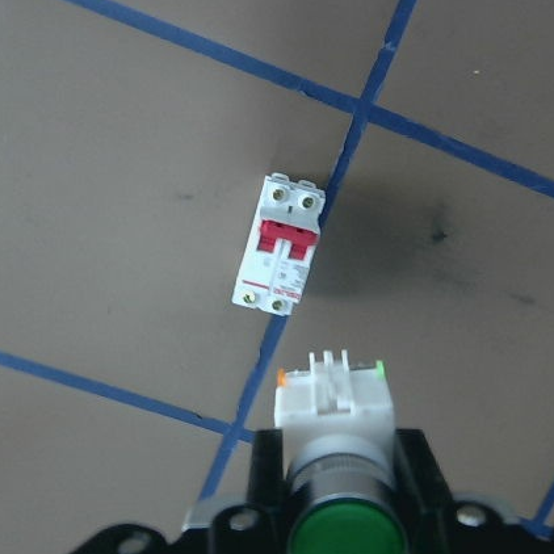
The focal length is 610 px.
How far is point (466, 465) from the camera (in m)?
0.464
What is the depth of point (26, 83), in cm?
39.5
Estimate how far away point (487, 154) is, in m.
0.412
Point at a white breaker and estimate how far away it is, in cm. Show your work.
Position in the image: (284, 243)
Endpoints: (262, 310), (299, 181)
Size in the image = √((299 − 262)² + (310 − 181)²) = 134 px
True size ≈ 8.0 cm
Distance from the camera = focal length × true size ÷ size in the image = 610 × 8.0 ÷ 134 = 36.4 cm
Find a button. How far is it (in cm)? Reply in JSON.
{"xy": [345, 536], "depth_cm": 12.9}
